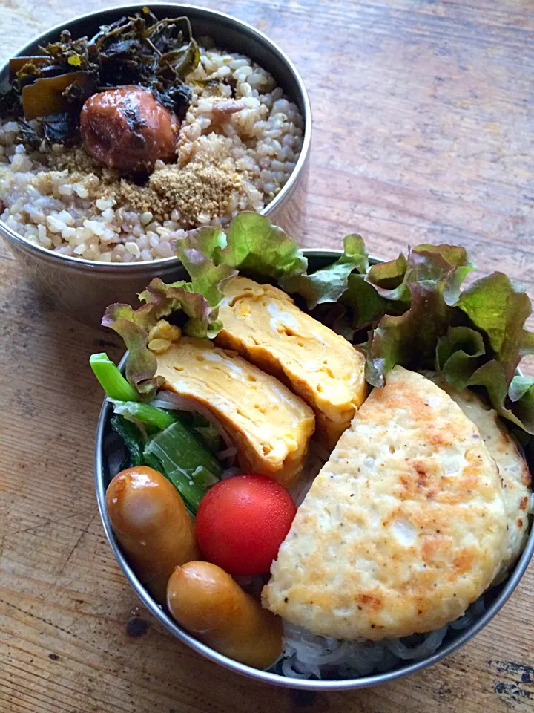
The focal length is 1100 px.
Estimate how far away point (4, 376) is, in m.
0.381
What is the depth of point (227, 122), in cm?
39.0
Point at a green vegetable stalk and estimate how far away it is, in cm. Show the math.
Pixel: (184, 462)
Edges: (159, 433), (206, 491)
Span in pixels = √((206 - 159)² + (491 - 433)²) = 75 px
Actual span ≈ 2.1 cm
Distance = focal length × actual span / span in pixels = 1100 × 2.1 / 75 = 30.8 cm
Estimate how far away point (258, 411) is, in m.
0.310
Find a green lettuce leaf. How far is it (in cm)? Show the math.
Pixel: (420, 312)
Edges: (376, 385), (444, 245)
Span in pixels = √((444 - 376)² + (385 - 245)²) = 156 px
Actual span ≈ 4.5 cm
Distance = focal length × actual span / span in pixels = 1100 × 4.5 / 156 = 31.7 cm
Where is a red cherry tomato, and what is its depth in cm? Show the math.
Pixel: (244, 523)
Edges: (216, 564), (273, 480)
Span in pixels = √((273 - 216)² + (564 - 480)²) = 102 px
Actual span ≈ 2.7 cm
Distance = focal length × actual span / span in pixels = 1100 × 2.7 / 102 = 29.1 cm
